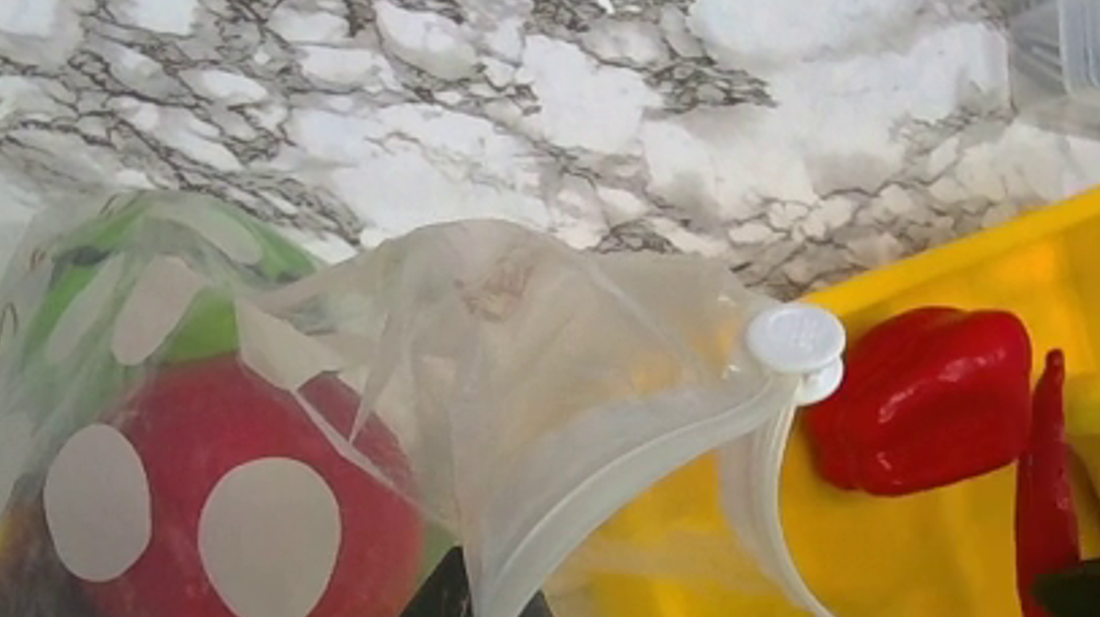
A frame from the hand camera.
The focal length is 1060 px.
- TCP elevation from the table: 20.0 cm.
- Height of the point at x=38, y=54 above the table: 0.0 cm.
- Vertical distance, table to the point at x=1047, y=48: 2.4 cm.
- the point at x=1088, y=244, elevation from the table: 1.9 cm.
